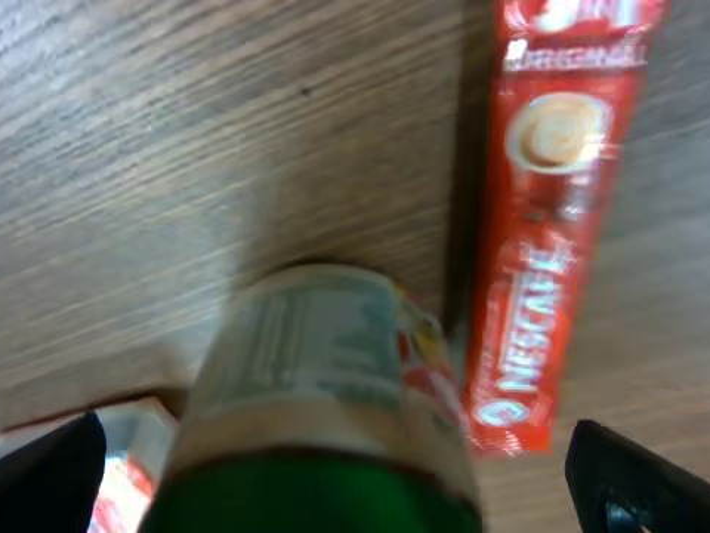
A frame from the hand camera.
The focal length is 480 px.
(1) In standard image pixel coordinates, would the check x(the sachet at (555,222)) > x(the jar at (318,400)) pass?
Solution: Yes
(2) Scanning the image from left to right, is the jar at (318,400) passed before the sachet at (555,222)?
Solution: Yes
